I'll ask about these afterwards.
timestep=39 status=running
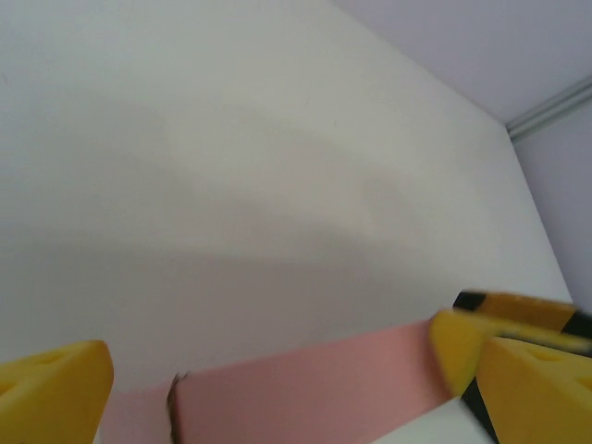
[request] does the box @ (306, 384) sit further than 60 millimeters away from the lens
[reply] yes
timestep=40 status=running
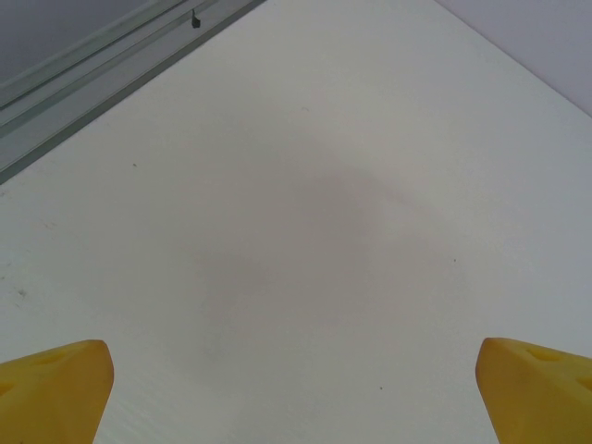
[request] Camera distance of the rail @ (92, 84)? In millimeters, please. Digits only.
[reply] 286
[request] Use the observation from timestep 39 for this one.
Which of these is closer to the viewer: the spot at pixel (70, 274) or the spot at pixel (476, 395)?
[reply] spot at pixel (476, 395)
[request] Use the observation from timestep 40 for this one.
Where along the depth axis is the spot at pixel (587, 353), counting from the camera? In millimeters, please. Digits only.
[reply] 311
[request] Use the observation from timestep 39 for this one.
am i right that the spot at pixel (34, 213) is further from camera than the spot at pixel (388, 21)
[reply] no
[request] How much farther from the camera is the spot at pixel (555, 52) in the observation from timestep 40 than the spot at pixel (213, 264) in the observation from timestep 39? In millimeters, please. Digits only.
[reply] 199
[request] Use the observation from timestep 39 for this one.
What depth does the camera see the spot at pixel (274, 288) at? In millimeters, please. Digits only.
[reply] 267
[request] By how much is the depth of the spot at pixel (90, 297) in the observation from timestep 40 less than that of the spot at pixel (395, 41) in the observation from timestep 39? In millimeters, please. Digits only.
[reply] 365
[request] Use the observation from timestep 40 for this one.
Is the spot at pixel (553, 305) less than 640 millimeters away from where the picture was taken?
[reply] yes
